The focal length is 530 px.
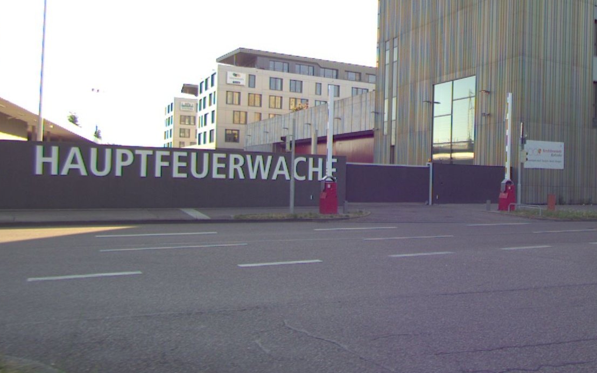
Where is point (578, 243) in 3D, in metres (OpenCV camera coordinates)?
(6.62, 1.30, 11.73)

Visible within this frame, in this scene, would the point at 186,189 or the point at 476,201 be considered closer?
the point at 186,189

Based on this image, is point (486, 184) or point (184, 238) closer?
point (184, 238)

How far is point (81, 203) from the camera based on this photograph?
2173cm

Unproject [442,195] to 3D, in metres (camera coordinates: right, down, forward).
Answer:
(7.98, 0.46, 28.47)

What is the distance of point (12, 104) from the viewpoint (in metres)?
29.4

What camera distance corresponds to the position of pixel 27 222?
56.8ft

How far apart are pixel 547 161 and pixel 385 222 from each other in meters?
18.0

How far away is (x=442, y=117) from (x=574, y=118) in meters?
9.82

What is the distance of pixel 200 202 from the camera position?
23.4 m

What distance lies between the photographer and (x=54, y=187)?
2145 cm

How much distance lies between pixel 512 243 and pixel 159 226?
9.81 meters

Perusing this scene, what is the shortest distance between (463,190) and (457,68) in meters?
10.2

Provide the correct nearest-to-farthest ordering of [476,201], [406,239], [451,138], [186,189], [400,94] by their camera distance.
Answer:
[406,239] < [186,189] < [476,201] < [451,138] < [400,94]

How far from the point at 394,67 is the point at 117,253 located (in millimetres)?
35669

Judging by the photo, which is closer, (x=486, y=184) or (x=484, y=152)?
(x=486, y=184)

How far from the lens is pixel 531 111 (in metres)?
30.1

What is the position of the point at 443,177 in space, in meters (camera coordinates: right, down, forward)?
(8.04, -0.45, 28.50)

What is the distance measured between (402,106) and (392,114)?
5.38ft

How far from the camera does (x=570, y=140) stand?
3154 centimetres

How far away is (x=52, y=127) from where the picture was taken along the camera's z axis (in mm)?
45791

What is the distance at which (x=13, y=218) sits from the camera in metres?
17.2

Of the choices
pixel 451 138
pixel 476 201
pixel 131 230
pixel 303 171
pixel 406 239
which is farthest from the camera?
pixel 451 138
